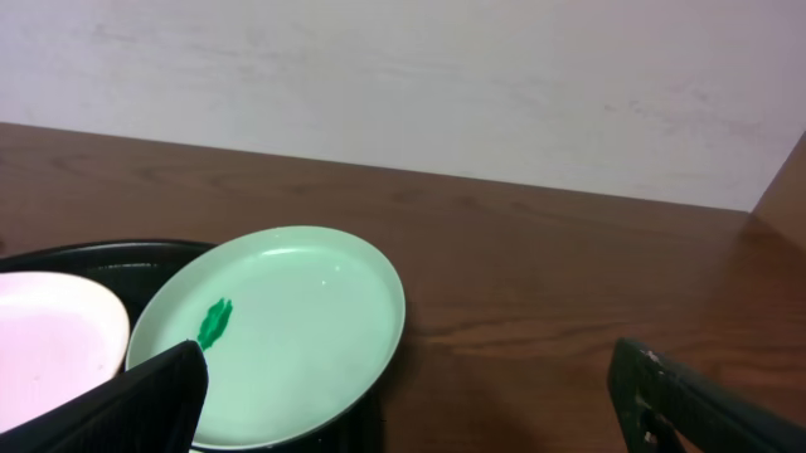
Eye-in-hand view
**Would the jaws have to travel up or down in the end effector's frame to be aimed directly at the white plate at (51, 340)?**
down

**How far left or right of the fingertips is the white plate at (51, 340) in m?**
0.238 left

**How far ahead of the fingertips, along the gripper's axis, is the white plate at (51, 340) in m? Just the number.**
0.144

